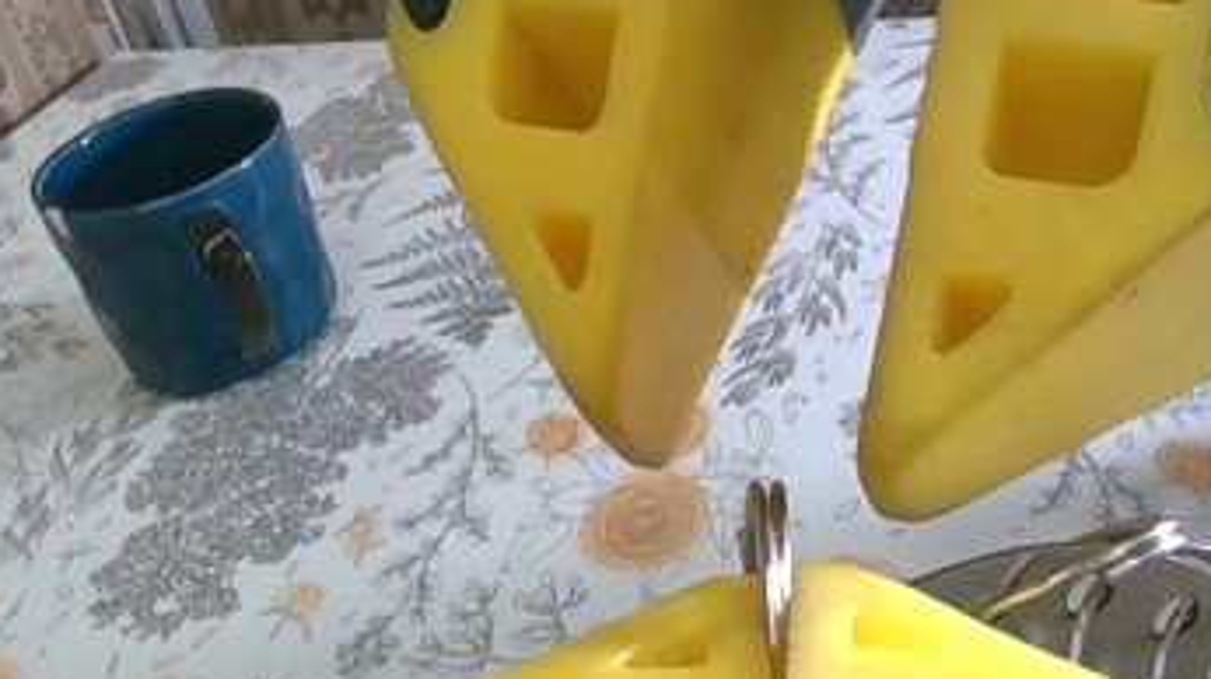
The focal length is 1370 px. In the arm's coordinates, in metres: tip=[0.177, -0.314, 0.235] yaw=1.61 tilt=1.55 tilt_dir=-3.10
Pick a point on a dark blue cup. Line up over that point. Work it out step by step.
Dark blue cup: pixel (173, 208)
Spot straight below the gripper: below the picture
Gap right in the picture ≈ -0.224 m
Gap up in the picture ≈ 0.328 m
Picture right, in the arm's axes = (cos(yaw), sin(yaw)) = (cos(1.61), sin(1.61)) = (-0.039, 0.999)
Picture up, in the arm's axes = (-sin(yaw), cos(yaw)) = (-0.999, -0.039)
Move = gap right × picture right + gap up × picture up = -0.224 × (-0.039, 0.999) + 0.328 × (-0.999, -0.039) = (-0.319, -0.237) m
Goal = tip + move = (0.177, -0.314) + (-0.319, -0.237) = (-0.142, -0.551) m
Distance to move = √((-0.319)² + (-0.237)²) = 0.397 m
Already lined up (within 0.02 m)? 0.397 ≥ 0.02, so no
